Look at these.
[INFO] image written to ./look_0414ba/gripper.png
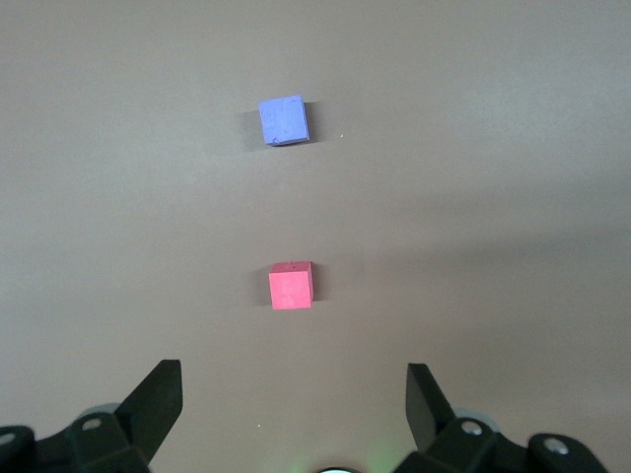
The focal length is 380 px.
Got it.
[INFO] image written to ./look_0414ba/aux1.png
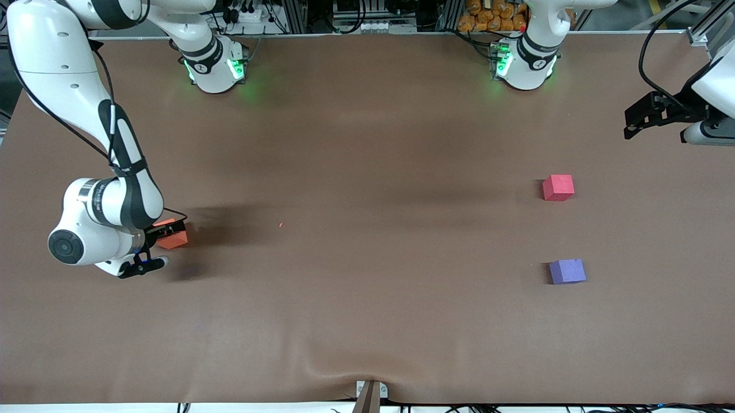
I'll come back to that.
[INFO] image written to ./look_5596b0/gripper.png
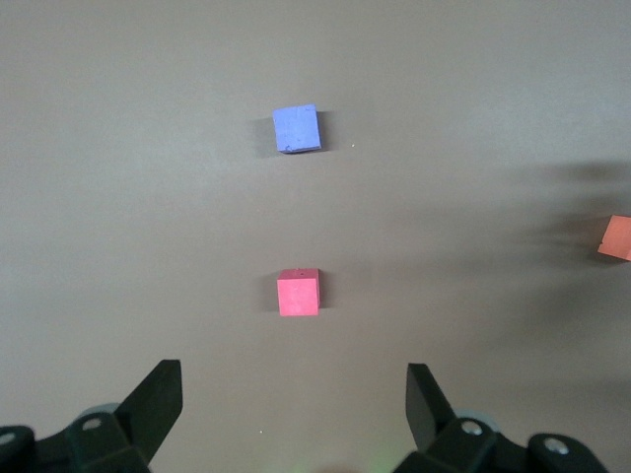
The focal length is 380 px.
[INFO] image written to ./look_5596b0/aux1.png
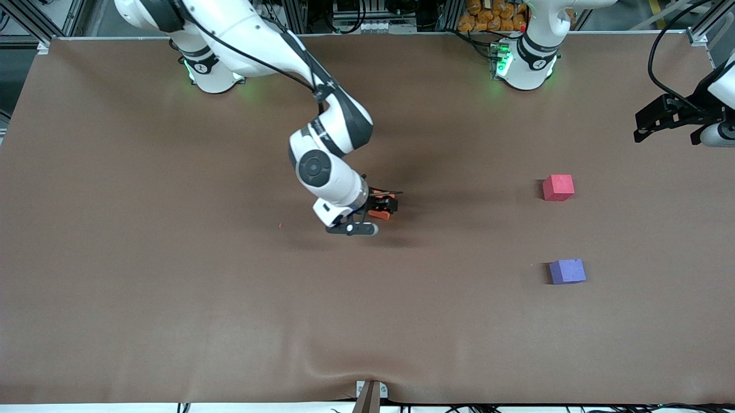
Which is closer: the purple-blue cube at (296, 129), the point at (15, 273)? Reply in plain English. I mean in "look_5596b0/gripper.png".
That would be the purple-blue cube at (296, 129).

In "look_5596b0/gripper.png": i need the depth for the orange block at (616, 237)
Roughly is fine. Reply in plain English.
The depth is 58 centimetres.

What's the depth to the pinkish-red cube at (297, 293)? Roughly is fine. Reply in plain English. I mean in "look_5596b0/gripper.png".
Close to 59 centimetres.

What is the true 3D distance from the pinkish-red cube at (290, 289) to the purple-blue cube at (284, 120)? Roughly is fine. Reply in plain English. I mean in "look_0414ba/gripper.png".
Around 25 centimetres.

